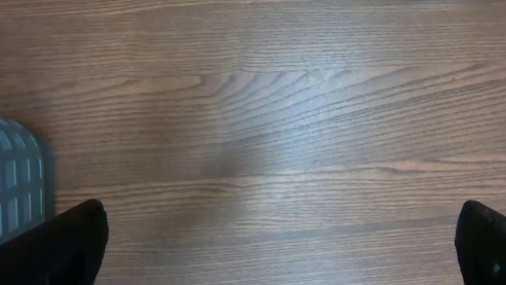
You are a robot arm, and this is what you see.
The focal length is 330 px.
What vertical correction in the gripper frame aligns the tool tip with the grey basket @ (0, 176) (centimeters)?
10.9 centimetres down
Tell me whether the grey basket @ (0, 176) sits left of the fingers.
Yes
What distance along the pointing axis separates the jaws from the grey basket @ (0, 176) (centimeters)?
15.3 centimetres
